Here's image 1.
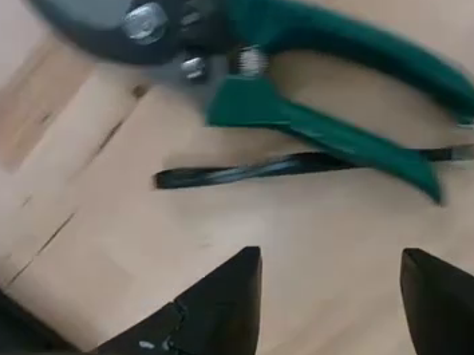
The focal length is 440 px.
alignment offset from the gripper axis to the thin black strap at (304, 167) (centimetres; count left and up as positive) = [0.6, 1.1]
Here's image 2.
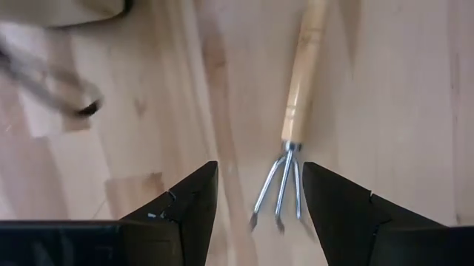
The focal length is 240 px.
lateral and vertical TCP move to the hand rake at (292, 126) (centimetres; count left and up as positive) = [-2.8, 0.3]
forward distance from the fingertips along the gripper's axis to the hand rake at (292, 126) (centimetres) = 6.6
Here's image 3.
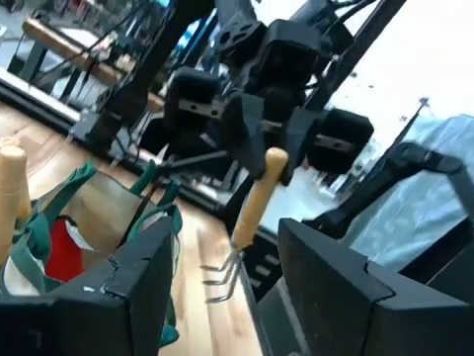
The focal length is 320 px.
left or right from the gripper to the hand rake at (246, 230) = right
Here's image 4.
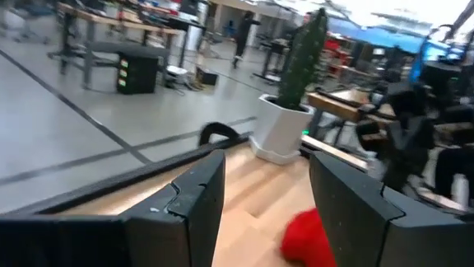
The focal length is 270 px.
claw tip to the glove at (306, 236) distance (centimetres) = 30.3
